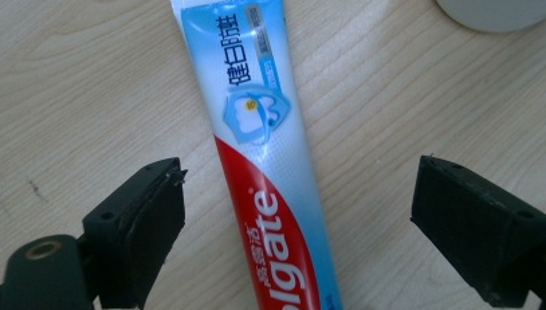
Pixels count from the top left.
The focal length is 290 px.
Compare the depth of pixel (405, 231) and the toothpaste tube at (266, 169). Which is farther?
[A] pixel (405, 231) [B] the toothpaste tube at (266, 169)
A

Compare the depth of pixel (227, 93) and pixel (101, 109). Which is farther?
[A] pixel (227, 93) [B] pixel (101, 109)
B

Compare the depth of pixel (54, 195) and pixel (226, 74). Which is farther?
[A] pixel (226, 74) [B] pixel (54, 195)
B

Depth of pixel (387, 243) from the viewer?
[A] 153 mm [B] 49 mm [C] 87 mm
A

